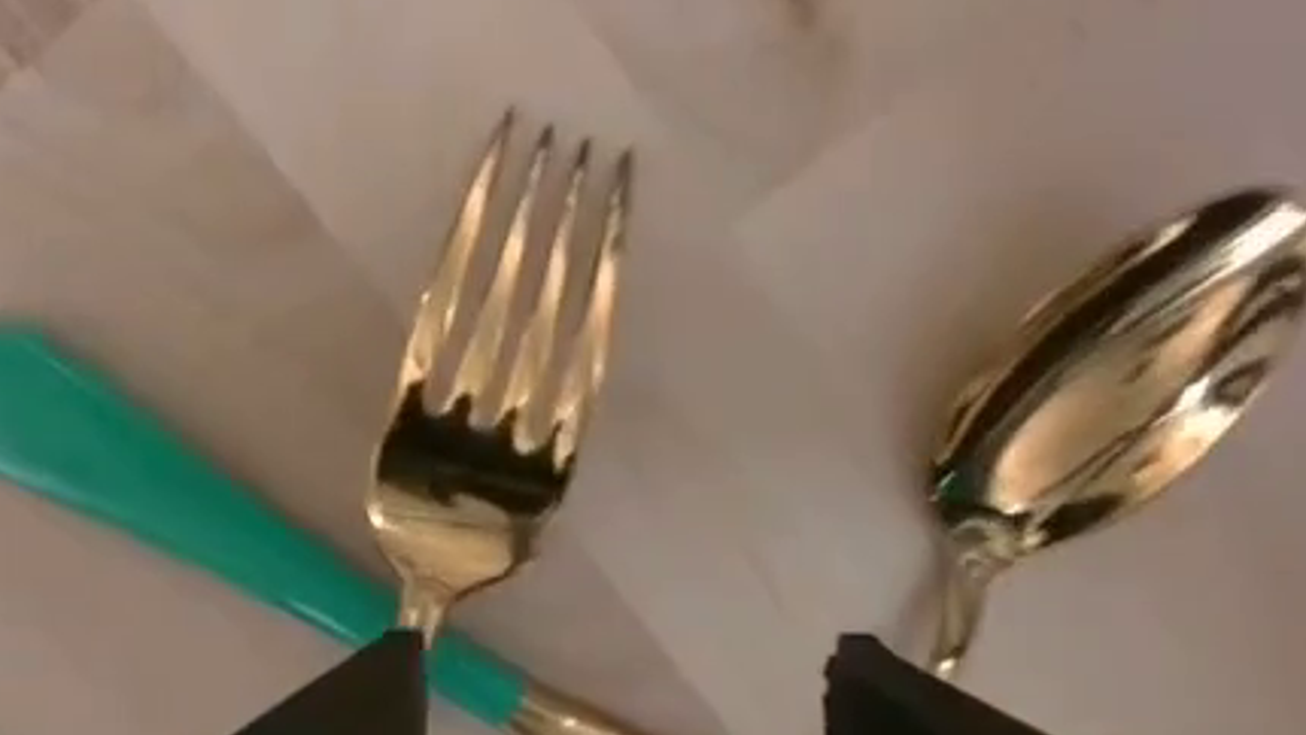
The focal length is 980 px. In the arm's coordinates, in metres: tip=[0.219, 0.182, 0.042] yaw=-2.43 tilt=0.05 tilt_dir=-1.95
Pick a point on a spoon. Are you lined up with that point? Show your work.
Spoon: pixel (1125, 381)
Where the gripper would land: (592, 532)
Offset right in the image: about 0.070 m
Offset up in the image: about 0.026 m
Image right, in the arm's axes = (cos(yaw), sin(yaw)) = (cos(-2.43), sin(-2.43)) = (-0.757, -0.653)
Image up, in the arm's axes = (-sin(yaw), cos(yaw)) = (0.653, -0.757)
Move = offset right * image right + offset up * image up = 0.070 * (-0.757, -0.653) + 0.026 * (0.653, -0.757) = (-0.036, -0.065) m
Target = tip + move = (0.219, 0.182) + (-0.036, -0.065) = (0.183, 0.117) m
Distance to move = sqrt((-0.036)^2 + (-0.065)^2) = 0.074 m
Lined up (within 0.02 m)? 0.074 >= 0.02, so no
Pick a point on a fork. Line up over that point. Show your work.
Fork: pixel (484, 429)
Where the gripper would land: (592, 532)
Offset right in the image: about -0.016 m
Offset up in the image: about 0.022 m
Image right, in the arm's axes = (cos(yaw), sin(yaw)) = (cos(-2.43), sin(-2.43)) = (-0.757, -0.653)
Image up, in the arm's axes = (-sin(yaw), cos(yaw)) = (0.653, -0.757)
Move = offset right * image right + offset up * image up = -0.016 * (-0.757, -0.653) + 0.022 * (0.653, -0.757) = (0.026, -0.006) m
Target = tip + move = (0.219, 0.182) + (0.026, -0.006) = (0.245, 0.176) m
Distance to move = sqrt(0.026^2 + (-0.006)^2) = 0.027 m
Lined up before the move (within 0.02 m)? 0.027 >= 0.02, so no
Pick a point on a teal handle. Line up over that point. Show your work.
Teal handle: pixel (37, 417)
Where the gripper would land: (592, 532)
Offset right in the image: about -0.077 m
Offset up in the image: about 0.020 m
Image right, in the arm's axes = (cos(yaw), sin(yaw)) = (cos(-2.43), sin(-2.43)) = (-0.757, -0.653)
Image up, in the arm's axes = (-sin(yaw), cos(yaw)) = (0.653, -0.757)
Move = offset right * image right + offset up * image up = -0.077 * (-0.757, -0.653) + 0.020 * (0.653, -0.757) = (0.071, 0.035) m
Target = tip + move = (0.219, 0.182) + (0.071, 0.035) = (0.290, 0.217) m
Distance to move = sqrt(0.071^2 + 0.035^2) = 0.079 m
Lined up before the move (within 0.02 m)? 0.079 >= 0.02, so no
